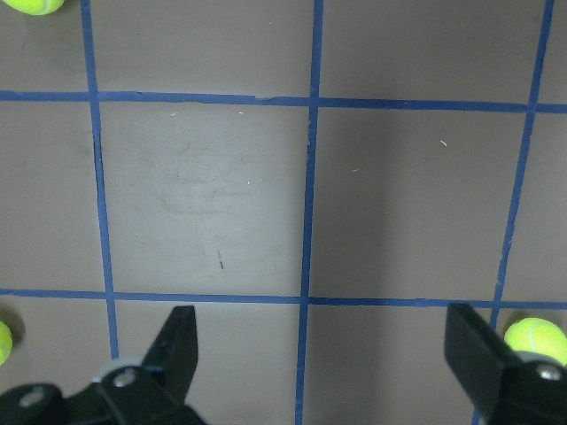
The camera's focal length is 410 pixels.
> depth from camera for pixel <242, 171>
18.6 inches
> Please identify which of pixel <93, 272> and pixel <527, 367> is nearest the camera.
pixel <527, 367>
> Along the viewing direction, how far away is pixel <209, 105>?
17.9 inches
